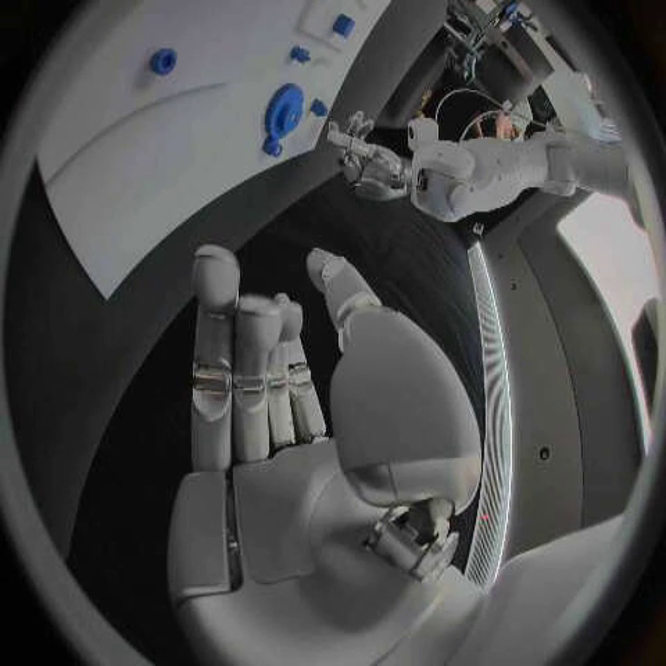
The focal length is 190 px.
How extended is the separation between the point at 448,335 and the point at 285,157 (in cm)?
131.9

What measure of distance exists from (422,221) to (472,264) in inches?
43.58

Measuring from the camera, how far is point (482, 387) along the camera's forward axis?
1.167 meters

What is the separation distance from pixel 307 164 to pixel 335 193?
91.0 centimetres

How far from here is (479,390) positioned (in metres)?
1.136

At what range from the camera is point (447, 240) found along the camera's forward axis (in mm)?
1860

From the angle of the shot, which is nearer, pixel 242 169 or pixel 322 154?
pixel 242 169

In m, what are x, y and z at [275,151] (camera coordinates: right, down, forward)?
(-0.066, -0.183, 0.189)

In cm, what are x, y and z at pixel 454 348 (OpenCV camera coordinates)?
(89.2, 9.1, 113.7)

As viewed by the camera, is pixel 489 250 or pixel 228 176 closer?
pixel 228 176

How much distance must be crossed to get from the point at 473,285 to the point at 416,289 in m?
1.367

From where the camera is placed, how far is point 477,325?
1.489 metres

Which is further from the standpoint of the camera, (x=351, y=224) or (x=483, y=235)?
(x=483, y=235)

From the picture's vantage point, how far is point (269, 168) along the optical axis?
24.8cm

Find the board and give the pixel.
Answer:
(165, 168)

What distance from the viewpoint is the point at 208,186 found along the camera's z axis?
0.155 m

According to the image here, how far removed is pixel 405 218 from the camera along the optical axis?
1.483 meters

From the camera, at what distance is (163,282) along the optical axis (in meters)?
0.177
